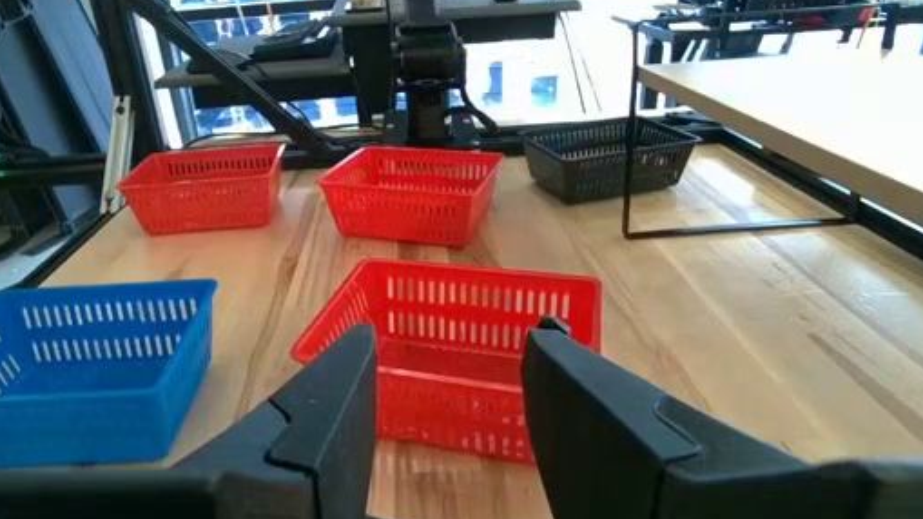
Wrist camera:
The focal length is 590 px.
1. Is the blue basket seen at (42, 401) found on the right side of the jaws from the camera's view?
No
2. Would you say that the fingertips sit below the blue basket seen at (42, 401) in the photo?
No.
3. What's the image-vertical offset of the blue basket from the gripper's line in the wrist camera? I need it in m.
0.115 m down in the tool frame.
